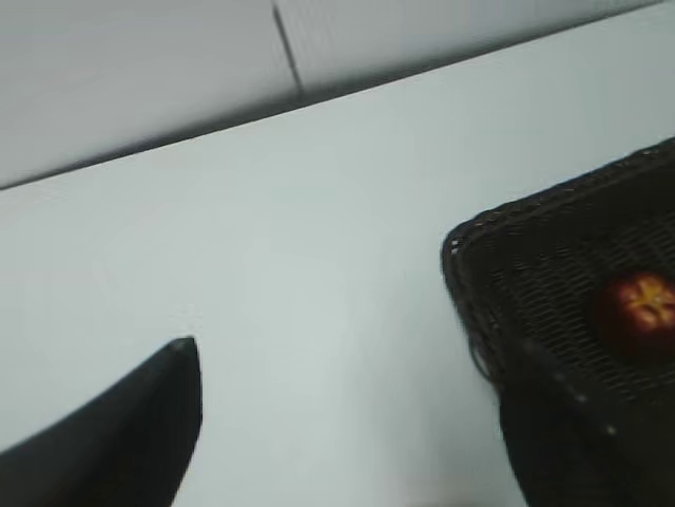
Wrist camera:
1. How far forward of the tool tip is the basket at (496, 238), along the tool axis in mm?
316 mm
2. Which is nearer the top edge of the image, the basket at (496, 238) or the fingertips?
the basket at (496, 238)
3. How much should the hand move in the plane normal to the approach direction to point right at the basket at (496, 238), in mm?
right by 132 mm; down by 89 mm
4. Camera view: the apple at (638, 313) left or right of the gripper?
right
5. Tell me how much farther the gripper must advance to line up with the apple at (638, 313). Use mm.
242 mm
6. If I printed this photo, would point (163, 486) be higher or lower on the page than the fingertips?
lower
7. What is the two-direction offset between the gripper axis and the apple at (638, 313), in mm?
right by 219 mm; down by 120 mm
